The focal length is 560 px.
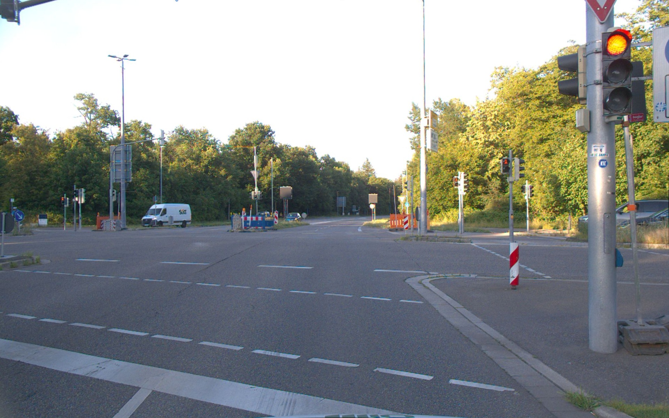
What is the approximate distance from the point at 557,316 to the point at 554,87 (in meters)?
49.0

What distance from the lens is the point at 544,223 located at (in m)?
43.1

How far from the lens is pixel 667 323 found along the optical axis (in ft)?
20.3

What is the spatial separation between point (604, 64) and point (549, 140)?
1878 inches

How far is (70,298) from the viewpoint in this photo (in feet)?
30.4

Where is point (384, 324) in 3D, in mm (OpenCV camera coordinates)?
(586, 1479, 7359)

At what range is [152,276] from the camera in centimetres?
1238

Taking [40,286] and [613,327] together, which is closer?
[613,327]

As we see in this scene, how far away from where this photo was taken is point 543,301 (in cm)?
881

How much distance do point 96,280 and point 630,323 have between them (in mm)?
9940

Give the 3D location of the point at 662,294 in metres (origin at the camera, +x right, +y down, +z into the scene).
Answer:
(5.35, 1.40, 9.33)

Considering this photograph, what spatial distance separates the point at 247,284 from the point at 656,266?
958 cm

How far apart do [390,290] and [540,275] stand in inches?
154

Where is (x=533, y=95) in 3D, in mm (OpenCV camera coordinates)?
(18085, -9824, 52477)

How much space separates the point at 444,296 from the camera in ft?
31.4

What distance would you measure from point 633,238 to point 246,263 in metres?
12.9

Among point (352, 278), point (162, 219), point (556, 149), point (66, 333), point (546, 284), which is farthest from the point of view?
point (162, 219)

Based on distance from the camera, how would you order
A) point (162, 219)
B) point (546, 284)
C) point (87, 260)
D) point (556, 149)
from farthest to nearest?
point (162, 219) → point (556, 149) → point (87, 260) → point (546, 284)

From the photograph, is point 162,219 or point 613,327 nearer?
point 613,327

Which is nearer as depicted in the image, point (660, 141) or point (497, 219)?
point (660, 141)

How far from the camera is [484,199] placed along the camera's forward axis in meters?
56.6

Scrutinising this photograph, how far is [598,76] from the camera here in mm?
5924

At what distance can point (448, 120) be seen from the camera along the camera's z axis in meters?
77.1
